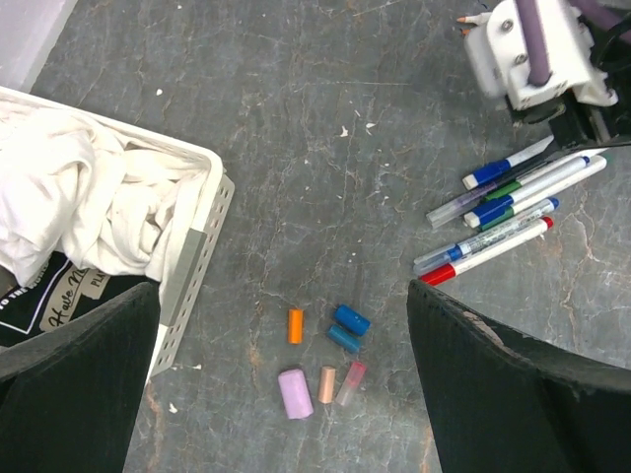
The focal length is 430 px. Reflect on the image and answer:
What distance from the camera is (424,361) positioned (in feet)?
0.430

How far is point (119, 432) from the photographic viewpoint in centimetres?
11.0

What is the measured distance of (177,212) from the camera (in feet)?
1.076

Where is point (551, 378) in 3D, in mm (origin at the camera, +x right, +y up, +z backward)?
(38, -23, -71)

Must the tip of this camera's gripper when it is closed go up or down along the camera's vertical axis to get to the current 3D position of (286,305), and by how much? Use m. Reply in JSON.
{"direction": "down", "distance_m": 0.047}

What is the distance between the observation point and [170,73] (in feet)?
1.456

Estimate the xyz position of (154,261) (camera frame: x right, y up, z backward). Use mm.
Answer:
(-130, -20, -334)

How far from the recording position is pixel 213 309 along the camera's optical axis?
1.341 ft

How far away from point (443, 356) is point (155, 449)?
0.383 metres

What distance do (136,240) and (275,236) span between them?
0.434 ft

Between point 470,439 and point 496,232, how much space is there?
30.9 cm

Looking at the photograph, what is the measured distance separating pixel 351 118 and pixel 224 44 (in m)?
0.158

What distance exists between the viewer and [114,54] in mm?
454

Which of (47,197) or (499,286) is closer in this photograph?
(47,197)

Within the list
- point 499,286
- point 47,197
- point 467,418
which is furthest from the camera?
point 499,286

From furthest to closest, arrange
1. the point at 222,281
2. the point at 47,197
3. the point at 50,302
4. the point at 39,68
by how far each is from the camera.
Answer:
the point at 39,68, the point at 222,281, the point at 50,302, the point at 47,197

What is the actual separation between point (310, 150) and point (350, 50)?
10.8 cm

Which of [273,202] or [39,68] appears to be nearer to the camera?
[273,202]

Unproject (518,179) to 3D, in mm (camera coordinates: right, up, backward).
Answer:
(177, 50, -386)

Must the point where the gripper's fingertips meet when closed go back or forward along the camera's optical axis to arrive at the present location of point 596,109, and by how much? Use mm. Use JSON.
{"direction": "forward", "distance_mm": 95}

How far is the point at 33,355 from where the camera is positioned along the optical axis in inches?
3.20

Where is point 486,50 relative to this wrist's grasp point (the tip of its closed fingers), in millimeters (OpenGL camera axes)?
(100, 114, -75)

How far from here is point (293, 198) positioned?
16.27 inches

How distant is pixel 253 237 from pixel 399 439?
0.737 ft

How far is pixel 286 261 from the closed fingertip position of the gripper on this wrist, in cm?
25.9

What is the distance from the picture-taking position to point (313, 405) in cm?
38.9

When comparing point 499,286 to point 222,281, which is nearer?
point 499,286
